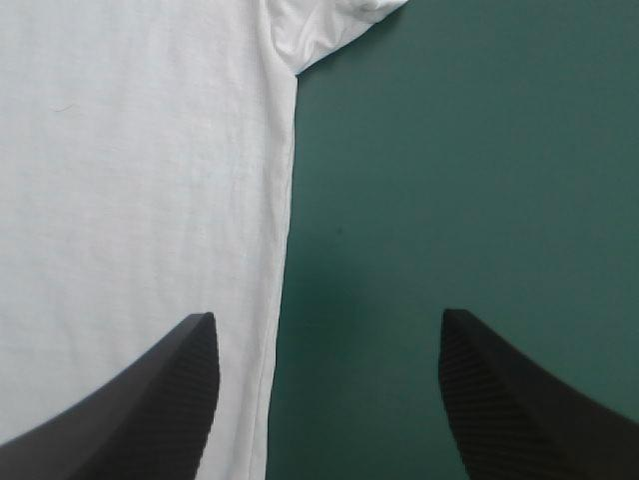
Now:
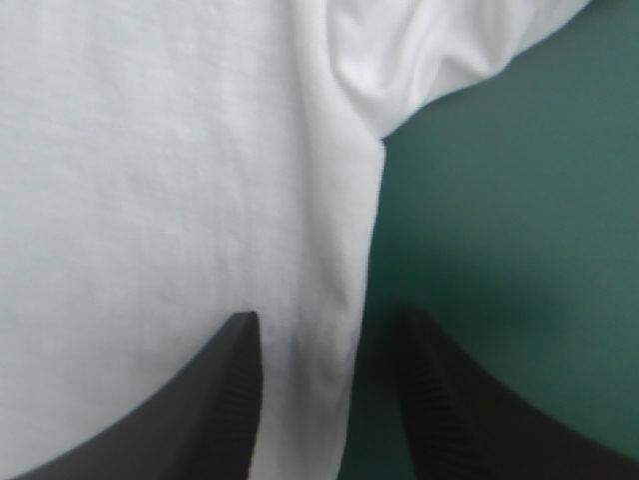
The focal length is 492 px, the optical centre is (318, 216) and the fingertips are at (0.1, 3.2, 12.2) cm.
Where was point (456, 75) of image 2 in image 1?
[321, 50]
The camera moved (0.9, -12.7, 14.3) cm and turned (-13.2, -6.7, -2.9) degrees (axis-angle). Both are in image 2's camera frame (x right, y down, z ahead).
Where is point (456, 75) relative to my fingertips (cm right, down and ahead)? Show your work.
In image 1: (321, 50)
Lens distortion: small
With the camera's turn undone = (321, 50) rotated by (13.2, 6.7, 2.9) degrees = (395, -90)
Parallax in y = -90 − 75 = -165 px
Pixels from centre = -90 − 216 = -306 px
Depth = (focal length × move down − pixels from centre × move ahead) ÷ parallax = (492 × (-12.7) − (-306) × 14.3) ÷ (-165) = (-6248.4 − (-4375.8)) ÷ (-165) = -1872.6 ÷ (-165) = 11.3 cm
Right of the camera = (x − centre x) × depth ÷ focal length = (456 − 318) × 11.3 ÷ 492 = 3.2 cm
Down from the camera = (y − centre y) × depth ÷ focal length = (75 − 216) × 11.3 ÷ 492 = -3.2 cm
From the fingertips = (right, down, depth) − fingertips = (3.2, -3.2, 11.3) − (0.1, 3.2, 12.2) = (3.1, -6.4, -0.9) cm
Between the fingers? no
